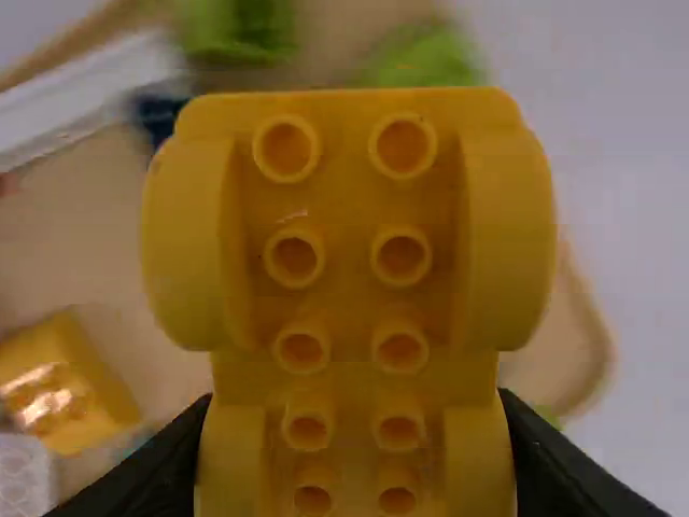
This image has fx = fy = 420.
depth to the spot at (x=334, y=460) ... 0.08 m.
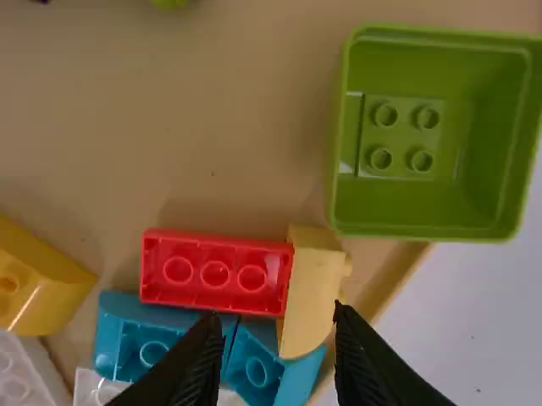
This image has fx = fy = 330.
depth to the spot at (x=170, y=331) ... 0.14 m.
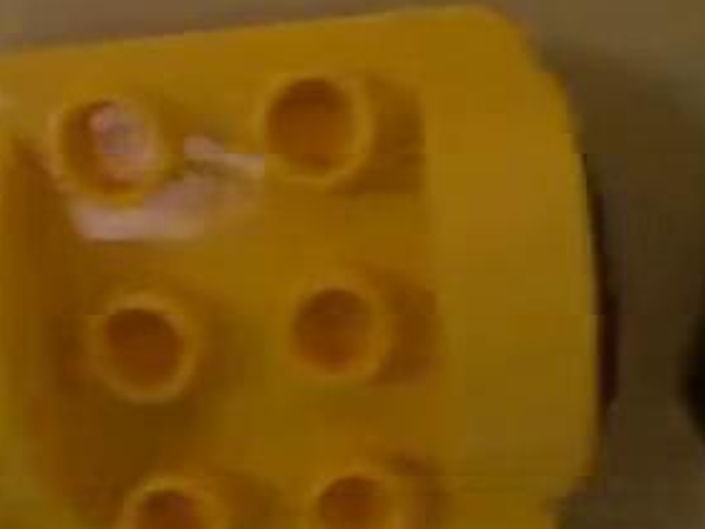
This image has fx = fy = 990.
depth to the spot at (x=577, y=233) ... 0.08 m.
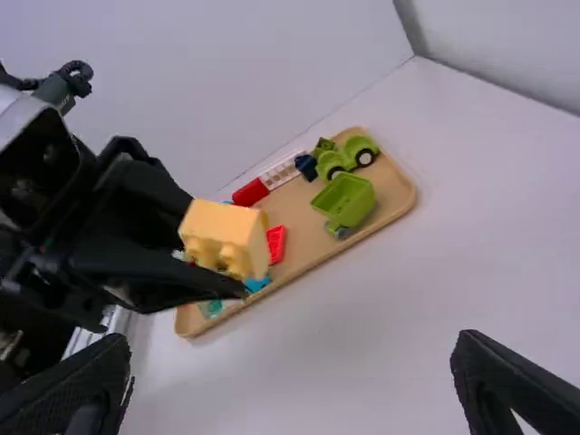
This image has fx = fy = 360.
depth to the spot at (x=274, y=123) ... 0.75 m.
